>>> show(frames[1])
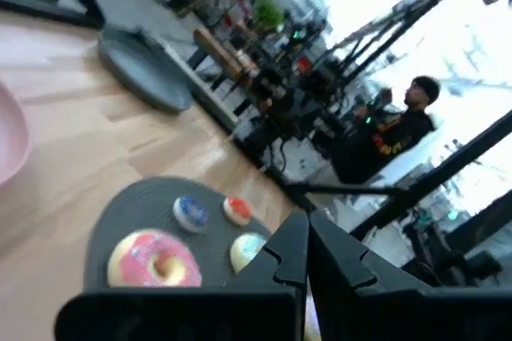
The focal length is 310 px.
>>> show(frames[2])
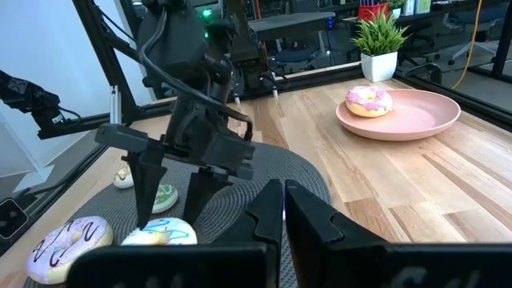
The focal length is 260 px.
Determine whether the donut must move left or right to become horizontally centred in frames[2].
left
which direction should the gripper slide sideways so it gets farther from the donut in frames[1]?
right
